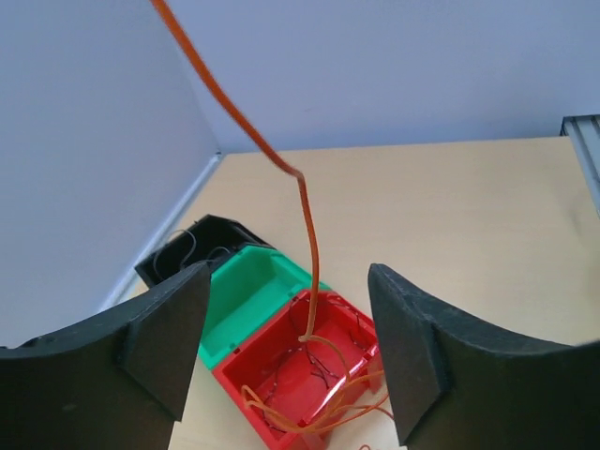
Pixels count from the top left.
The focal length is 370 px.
<question>does point 52,265 exceed 70cm in distance from the camera</question>
<answer>No</answer>
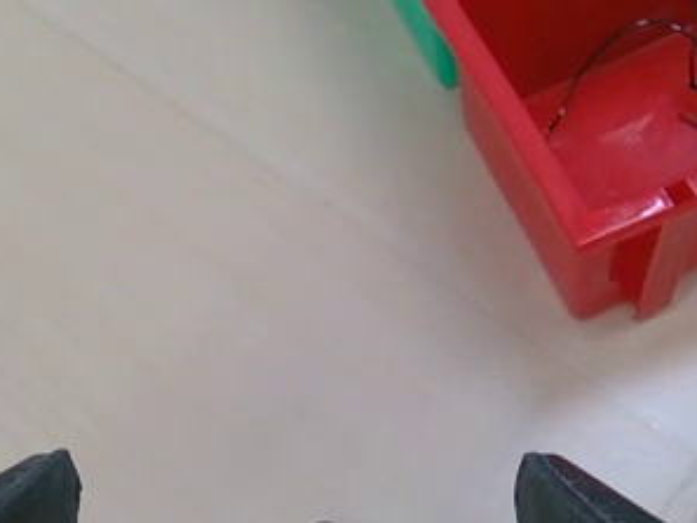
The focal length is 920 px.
<question>does point 357,416 exceed 60cm in distance from the camera</question>
<answer>No</answer>
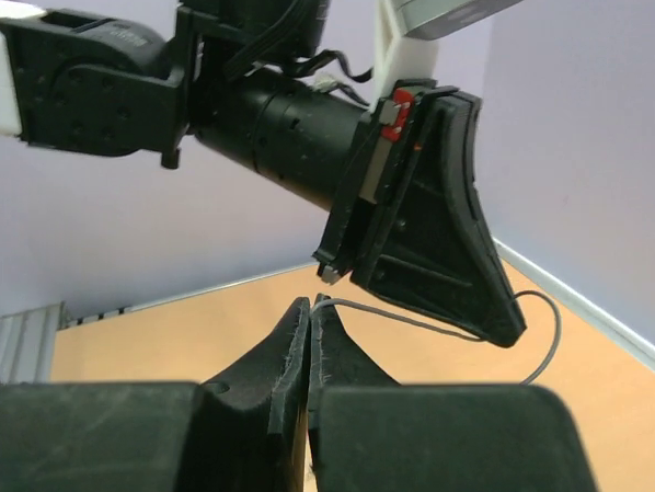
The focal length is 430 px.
<question>does point 509,449 exceed 2cm in distance from the camera</question>
<answer>Yes</answer>
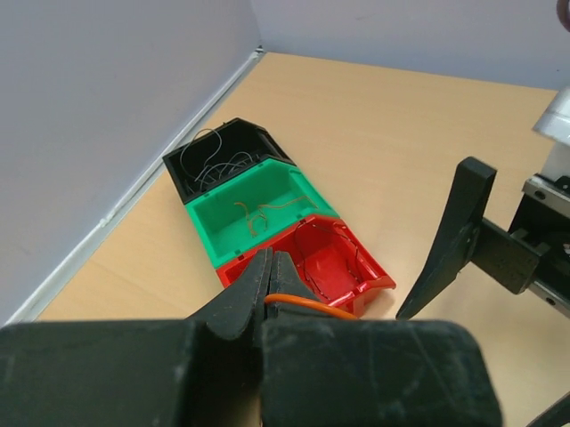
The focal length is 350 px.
<question>does point 69,305 exceed 40cm in distance from the camera</question>
<answer>Yes</answer>
